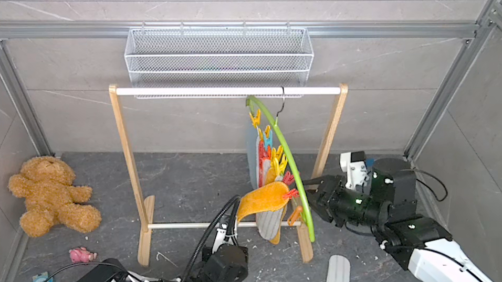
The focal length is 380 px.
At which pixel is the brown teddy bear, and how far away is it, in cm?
(48, 188), 103.5 cm
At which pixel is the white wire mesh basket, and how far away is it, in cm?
(158, 53), 93.8 cm
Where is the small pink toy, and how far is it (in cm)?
(80, 255), 96.5 cm
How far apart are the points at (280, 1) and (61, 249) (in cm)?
82.6
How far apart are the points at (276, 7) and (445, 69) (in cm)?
51.0
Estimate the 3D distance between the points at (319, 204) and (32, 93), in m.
0.867
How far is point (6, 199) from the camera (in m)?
1.003
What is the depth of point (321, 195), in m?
0.718
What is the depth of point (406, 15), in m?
0.925
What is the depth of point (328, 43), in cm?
98.6
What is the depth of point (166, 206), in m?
1.100
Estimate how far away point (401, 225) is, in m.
0.598
